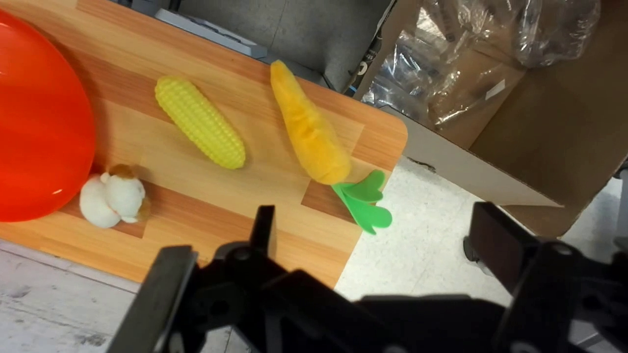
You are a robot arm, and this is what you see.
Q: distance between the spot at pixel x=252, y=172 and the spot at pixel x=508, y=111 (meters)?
0.707 meters
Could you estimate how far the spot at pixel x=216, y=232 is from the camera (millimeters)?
345 millimeters
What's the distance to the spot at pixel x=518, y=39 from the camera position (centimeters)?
79.6 centimeters
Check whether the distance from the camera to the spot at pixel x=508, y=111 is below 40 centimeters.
no
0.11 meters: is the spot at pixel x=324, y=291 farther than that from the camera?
no
